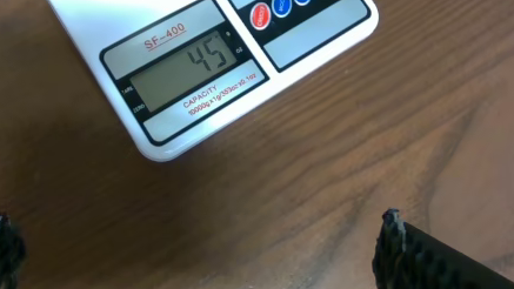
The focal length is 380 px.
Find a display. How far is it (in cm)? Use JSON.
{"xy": [200, 60], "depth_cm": 19.1}
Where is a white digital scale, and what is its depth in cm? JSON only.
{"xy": [207, 13], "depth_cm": 19.7}
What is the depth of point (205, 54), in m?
0.191
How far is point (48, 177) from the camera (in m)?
0.185
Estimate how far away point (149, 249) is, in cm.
17.7
